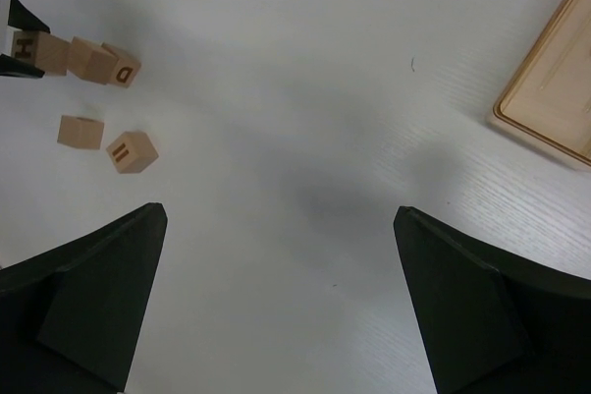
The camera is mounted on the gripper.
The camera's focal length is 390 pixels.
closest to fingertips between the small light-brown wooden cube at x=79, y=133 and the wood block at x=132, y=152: The wood block
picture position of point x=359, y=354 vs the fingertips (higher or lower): Lower
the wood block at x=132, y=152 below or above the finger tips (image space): Above
